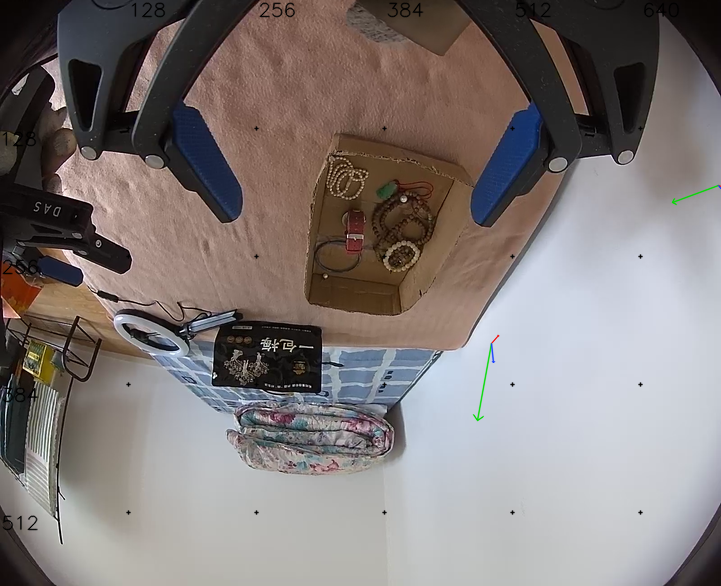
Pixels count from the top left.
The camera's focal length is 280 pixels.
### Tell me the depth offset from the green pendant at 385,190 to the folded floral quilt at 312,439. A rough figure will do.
Around 0.76 m.

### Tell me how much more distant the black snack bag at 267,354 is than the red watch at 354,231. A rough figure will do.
Around 0.23 m.

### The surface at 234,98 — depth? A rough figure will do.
Around 0.22 m.

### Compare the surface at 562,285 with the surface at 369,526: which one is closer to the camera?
The surface at 562,285.

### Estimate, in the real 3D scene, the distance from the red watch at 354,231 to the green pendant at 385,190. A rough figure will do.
Around 0.07 m.

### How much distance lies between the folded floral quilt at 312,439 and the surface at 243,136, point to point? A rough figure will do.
Around 1.14 m.

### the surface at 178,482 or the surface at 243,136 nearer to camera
The surface at 243,136.

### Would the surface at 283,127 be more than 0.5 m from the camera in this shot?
No.

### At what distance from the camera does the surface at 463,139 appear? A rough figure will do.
Around 0.27 m.

